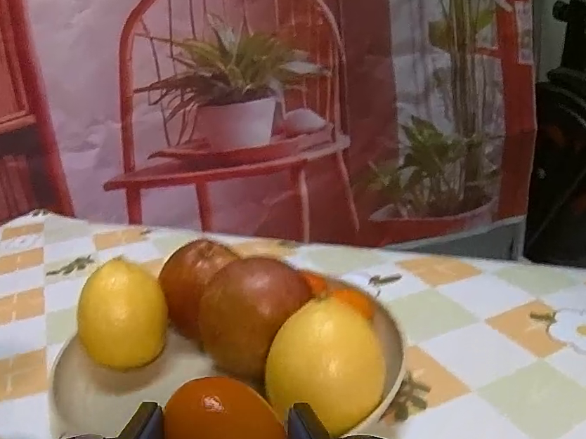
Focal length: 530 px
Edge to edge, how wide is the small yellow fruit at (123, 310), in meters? 0.054 m.
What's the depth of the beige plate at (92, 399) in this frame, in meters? 0.295 m.
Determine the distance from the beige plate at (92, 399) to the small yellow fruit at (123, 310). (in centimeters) 5.5 cm.
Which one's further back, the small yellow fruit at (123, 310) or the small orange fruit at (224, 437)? The small yellow fruit.
